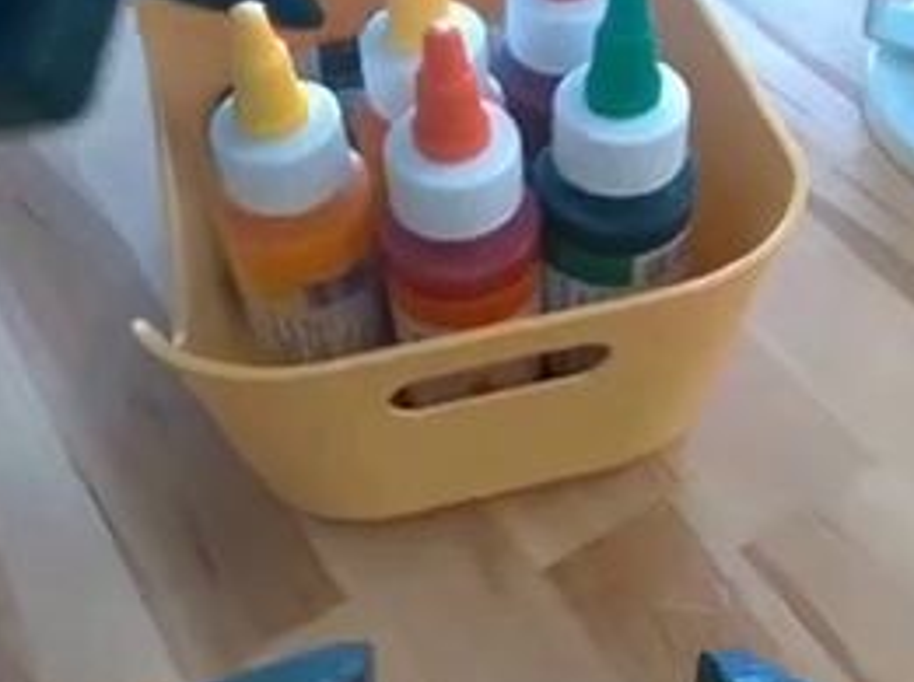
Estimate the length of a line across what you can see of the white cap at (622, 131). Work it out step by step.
True span ≈ 2.6 cm
Endpoints: (555, 129), (688, 134)
Apparent span = √((688 − 555)² + (134 − 129)²) = 133 px
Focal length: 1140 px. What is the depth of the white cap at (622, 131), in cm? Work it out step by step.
Distance = focal length × true span / apparent span = 1140 × 2.6 / 133 = 22.3 cm
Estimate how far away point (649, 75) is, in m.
0.219
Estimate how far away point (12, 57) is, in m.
0.211
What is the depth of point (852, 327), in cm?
31.7
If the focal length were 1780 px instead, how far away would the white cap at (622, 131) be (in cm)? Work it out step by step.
Distance = focal length × true span / apparent span = 1780 × 2.6 / 133 = 34.8 cm
